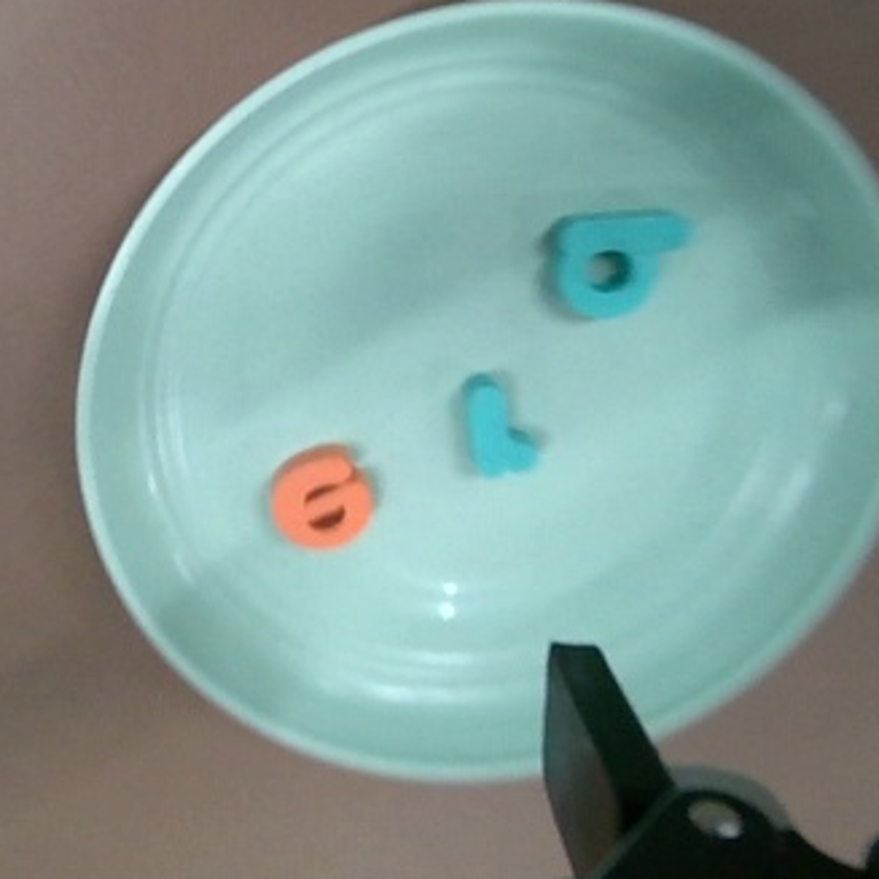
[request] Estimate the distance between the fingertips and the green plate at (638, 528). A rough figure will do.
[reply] 15 cm.
